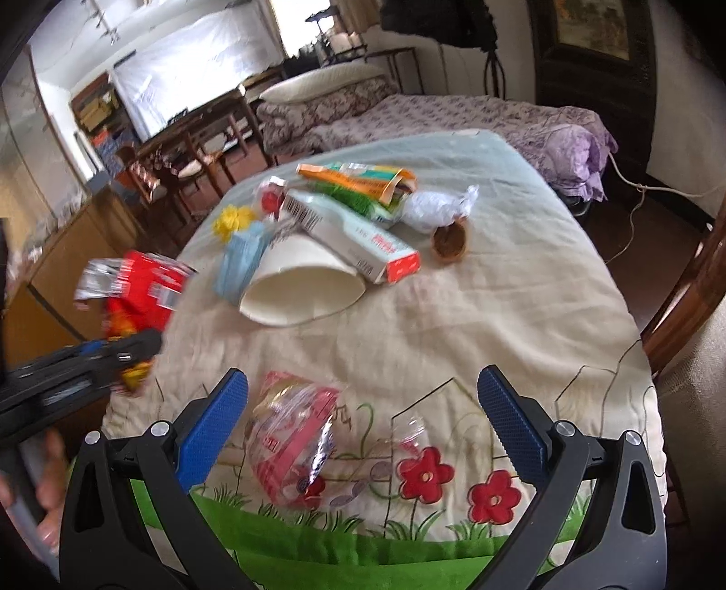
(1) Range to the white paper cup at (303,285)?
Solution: Around 18.5 centimeters.
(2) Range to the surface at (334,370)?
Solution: Around 16.7 centimeters.
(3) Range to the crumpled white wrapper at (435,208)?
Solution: Around 20.8 centimeters.
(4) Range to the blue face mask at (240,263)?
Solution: Around 21.5 centimeters.
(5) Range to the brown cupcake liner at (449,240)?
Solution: Around 19.9 centimeters.
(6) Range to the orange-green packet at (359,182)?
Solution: Around 23.9 centimeters.
